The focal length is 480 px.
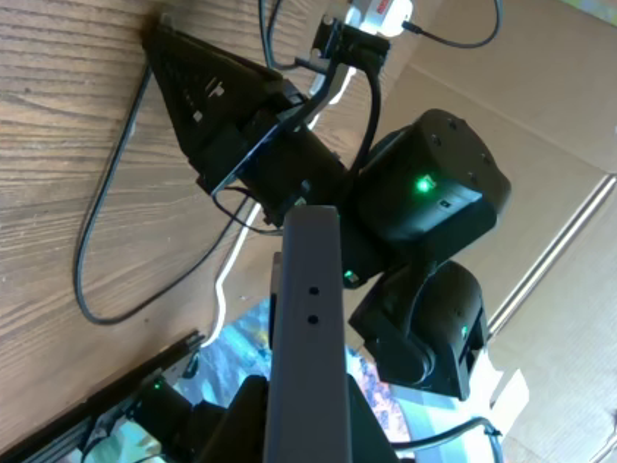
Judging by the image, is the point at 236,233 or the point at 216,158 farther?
the point at 236,233

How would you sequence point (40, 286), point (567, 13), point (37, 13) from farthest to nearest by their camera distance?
point (567, 13)
point (40, 286)
point (37, 13)

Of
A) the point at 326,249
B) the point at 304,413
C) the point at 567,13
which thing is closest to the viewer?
the point at 304,413

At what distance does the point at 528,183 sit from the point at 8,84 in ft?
2.962

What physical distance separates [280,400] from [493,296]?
3.278 ft

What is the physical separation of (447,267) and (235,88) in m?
0.182

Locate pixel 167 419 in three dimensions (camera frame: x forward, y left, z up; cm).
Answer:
(58.4, 17.6, -23.5)

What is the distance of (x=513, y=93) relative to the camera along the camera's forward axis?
916 mm

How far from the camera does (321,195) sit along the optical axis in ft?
0.967

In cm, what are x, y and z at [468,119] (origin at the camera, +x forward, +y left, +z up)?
(95.1, -31.2, 22.0)

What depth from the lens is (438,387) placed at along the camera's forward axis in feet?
1.020

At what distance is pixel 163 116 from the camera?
1.206 feet

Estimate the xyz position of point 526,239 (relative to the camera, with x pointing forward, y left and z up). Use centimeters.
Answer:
(94.9, -42.5, -1.6)

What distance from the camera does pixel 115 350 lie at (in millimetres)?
536

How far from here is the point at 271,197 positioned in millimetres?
301

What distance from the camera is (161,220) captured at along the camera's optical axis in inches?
18.14

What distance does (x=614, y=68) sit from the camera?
85.5 centimetres

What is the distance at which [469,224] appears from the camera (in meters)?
0.265

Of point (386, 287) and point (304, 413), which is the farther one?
point (386, 287)

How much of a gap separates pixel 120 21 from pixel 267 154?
0.118 metres

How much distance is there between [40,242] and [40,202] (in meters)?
0.036

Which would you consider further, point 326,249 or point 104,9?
point 104,9

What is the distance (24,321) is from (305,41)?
1.259 feet
